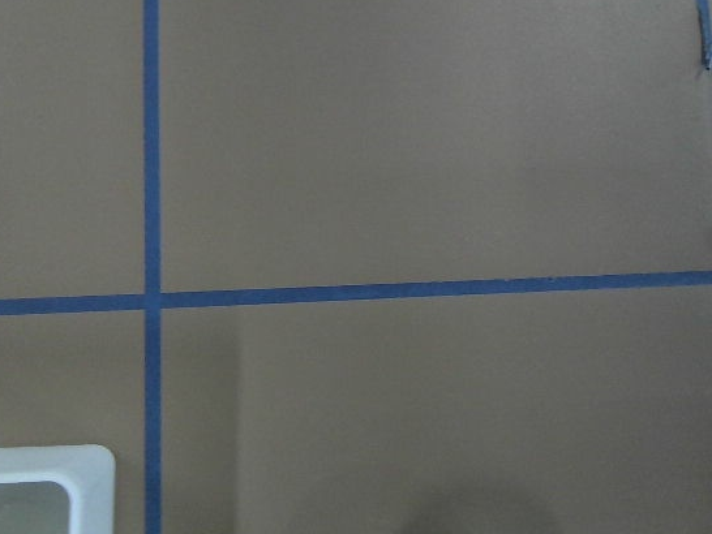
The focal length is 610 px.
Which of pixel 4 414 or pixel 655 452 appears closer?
pixel 4 414

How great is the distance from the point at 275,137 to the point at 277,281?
0.096 m

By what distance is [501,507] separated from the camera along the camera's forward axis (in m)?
0.403

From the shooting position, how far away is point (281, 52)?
40.4 cm

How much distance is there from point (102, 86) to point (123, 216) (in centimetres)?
8.6

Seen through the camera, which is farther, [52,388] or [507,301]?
[507,301]

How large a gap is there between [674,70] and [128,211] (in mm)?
397

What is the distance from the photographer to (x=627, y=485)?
0.417 meters

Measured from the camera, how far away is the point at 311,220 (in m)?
0.399

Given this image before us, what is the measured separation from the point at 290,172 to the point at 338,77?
0.242 feet

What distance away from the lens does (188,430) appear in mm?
378

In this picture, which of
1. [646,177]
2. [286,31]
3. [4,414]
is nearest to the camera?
[4,414]

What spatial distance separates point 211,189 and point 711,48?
0.377 m

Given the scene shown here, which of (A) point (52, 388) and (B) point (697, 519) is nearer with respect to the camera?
(A) point (52, 388)

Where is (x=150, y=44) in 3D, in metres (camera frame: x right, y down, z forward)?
(-0.135, -0.146, 0.391)

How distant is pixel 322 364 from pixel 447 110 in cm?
19.3

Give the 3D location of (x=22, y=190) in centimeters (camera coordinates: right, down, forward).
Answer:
(-20.9, -4.8, 37.3)

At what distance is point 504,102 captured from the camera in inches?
16.70

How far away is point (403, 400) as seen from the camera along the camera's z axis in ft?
1.309

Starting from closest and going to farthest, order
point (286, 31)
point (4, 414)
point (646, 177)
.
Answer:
point (4, 414) < point (286, 31) < point (646, 177)

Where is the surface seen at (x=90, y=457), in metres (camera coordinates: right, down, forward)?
(-0.144, 0.104, 0.327)

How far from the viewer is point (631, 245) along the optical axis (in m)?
0.430

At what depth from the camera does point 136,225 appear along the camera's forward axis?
1.254ft
